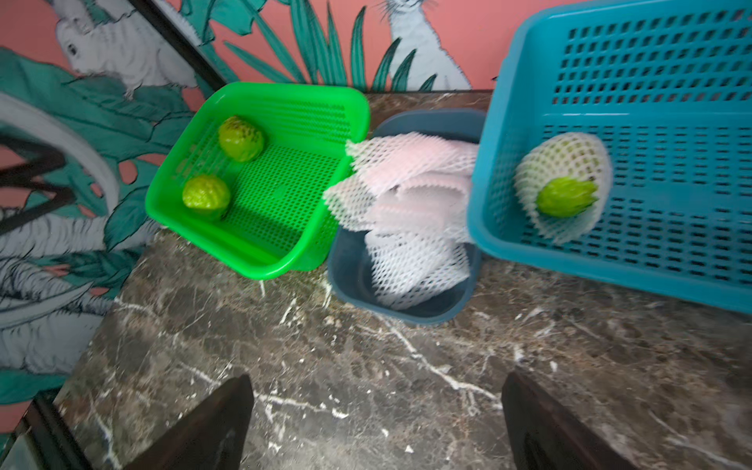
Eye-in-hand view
From the wrist camera, does the blue basket at 635,72 show up left or right of the gripper?
Answer:
Right.
Compute the distance along the gripper's forward axis from the finger tips to the blue basket at 635,72.
Answer:
26.5 centimetres.
In the wrist camera, up or down from the end effector centerline, how far is the blue basket at 635,72?
Answer:
11.3 centimetres up.
